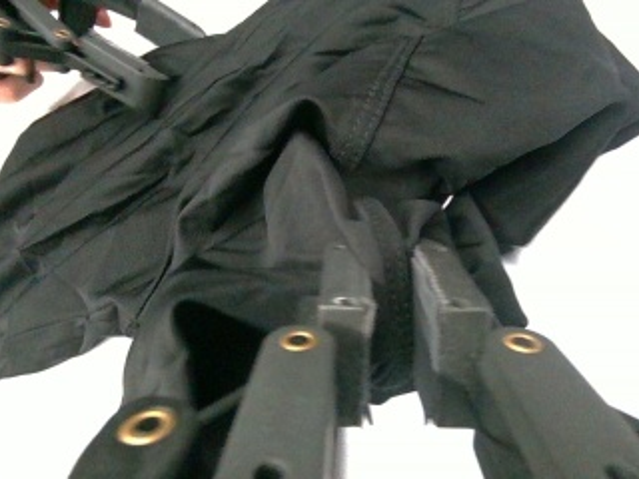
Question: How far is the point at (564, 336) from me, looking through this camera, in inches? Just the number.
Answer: 4.7

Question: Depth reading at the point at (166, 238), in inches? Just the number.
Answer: 7.5

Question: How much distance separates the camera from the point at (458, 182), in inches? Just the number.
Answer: 4.6

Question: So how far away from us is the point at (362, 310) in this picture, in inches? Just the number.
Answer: 2.8

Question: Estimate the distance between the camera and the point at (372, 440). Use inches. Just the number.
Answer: 5.0

